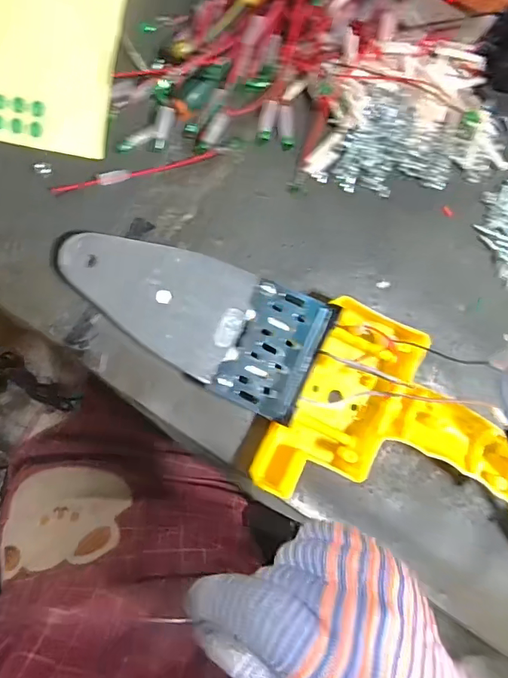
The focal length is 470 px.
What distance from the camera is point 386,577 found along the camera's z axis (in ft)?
0.677

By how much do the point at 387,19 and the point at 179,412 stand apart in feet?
0.936

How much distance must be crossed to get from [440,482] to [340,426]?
0.079m

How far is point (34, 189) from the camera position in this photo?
0.274 m

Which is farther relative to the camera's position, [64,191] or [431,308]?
[431,308]

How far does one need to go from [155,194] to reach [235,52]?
9.9 cm

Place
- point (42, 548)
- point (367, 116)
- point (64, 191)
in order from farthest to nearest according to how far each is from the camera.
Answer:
point (42, 548) → point (367, 116) → point (64, 191)

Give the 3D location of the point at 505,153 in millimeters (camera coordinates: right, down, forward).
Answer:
(163, -125, 346)

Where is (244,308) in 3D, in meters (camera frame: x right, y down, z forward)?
(-0.009, -0.019, 0.286)

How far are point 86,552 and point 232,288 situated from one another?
0.738ft

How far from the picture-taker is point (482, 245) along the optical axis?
1.129ft

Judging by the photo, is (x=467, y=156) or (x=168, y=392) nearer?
(x=168, y=392)

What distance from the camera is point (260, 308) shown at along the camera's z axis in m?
0.288

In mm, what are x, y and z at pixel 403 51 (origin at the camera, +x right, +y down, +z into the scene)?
(88, -179, 307)

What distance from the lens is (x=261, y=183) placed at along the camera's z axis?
0.304 meters

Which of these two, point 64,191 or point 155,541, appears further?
point 155,541

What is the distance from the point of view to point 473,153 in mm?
336

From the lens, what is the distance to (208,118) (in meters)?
0.293

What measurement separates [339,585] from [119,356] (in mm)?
171

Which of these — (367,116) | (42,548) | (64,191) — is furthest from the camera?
(42,548)

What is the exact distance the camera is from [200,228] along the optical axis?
0.295 meters

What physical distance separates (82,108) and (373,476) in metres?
0.300

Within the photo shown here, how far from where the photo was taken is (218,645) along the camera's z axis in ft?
0.599
